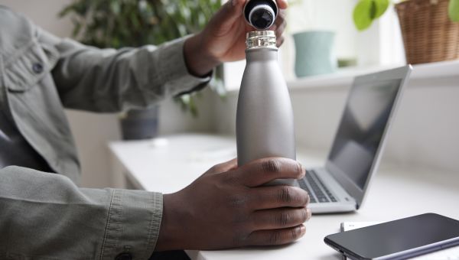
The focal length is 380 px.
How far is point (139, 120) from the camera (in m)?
1.71
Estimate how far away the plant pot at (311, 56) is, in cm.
125.5
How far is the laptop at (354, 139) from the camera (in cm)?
62.1
